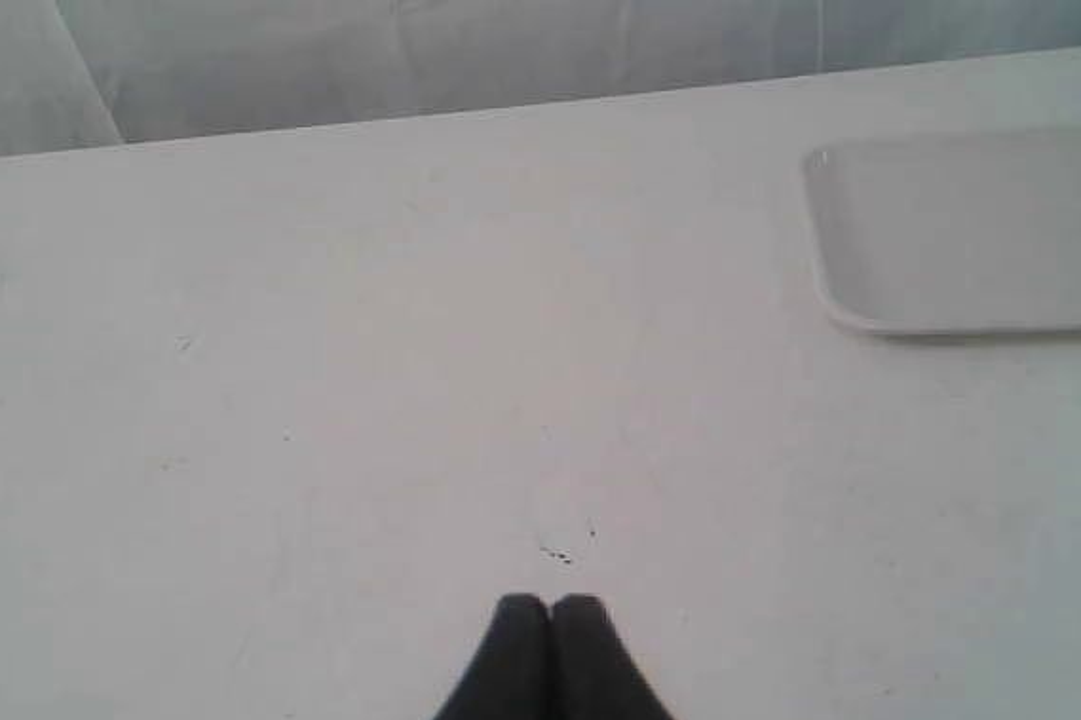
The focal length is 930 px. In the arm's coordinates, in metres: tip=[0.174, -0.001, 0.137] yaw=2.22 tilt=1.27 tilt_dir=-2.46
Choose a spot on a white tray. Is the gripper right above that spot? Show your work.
White tray: pixel (981, 232)
Spot straight below the gripper: below the picture
Error right in the picture ≈ 0.208 m
Error up in the picture ≈ 0.350 m
Picture right, in the arm's axes = (cos(yaw), sin(yaw)) = (cos(2.22), sin(2.22)) = (-0.605, 0.797)
Picture up, in the arm's axes = (-sin(yaw), cos(yaw)) = (-0.797, -0.605)
Move = error right × picture right + error up × picture up = 0.208 × (-0.605, 0.797) + 0.350 × (-0.797, -0.605) = (-0.405, -0.046) m
New position = tip + move = (0.174, -0.001) + (-0.405, -0.046) = (-0.231, -0.047) m
Length of the move = √((-0.405)² + (-0.046)²) = 0.408 m
Lined up (within 0.02 m)? 0.408 ≥ 0.02, so no
